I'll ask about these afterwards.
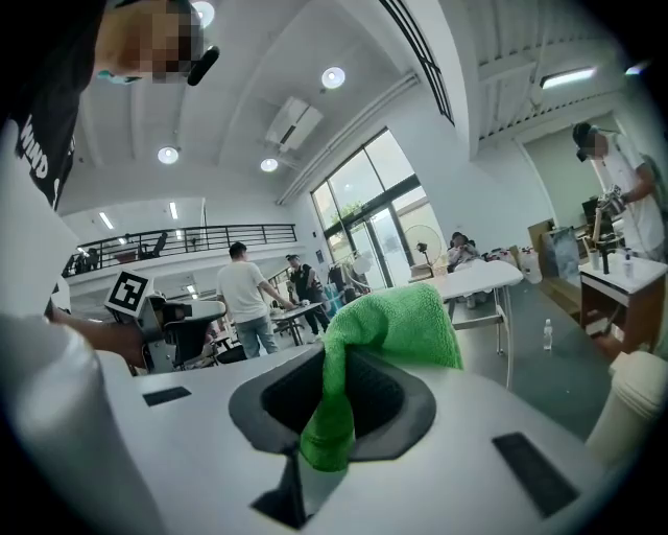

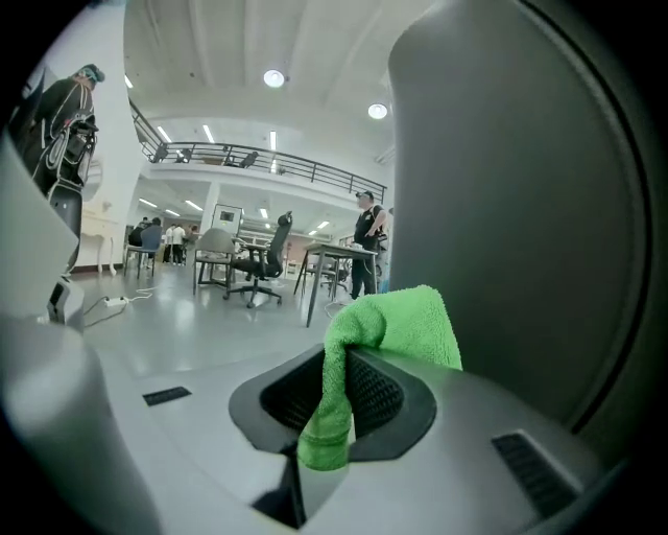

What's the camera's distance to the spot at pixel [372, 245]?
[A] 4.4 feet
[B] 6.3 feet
B
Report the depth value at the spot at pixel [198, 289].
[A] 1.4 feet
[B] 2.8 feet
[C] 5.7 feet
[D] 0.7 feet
C
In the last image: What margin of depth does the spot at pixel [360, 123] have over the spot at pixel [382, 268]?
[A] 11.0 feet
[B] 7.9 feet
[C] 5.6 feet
B
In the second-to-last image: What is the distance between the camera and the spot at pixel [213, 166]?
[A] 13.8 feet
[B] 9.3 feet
A
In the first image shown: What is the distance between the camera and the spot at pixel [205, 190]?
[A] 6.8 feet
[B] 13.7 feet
B
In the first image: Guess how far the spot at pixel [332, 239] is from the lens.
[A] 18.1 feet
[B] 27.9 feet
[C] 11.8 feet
A
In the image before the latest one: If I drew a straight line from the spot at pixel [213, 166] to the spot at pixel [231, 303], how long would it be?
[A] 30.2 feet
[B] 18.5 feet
B
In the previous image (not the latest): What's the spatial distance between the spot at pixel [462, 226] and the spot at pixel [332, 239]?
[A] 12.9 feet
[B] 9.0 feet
A
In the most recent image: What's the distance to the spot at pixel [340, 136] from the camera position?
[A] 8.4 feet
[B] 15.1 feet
B
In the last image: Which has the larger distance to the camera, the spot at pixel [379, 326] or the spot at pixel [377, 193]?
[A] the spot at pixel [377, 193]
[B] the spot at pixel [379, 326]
A
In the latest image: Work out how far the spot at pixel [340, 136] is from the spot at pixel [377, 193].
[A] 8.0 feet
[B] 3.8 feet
A
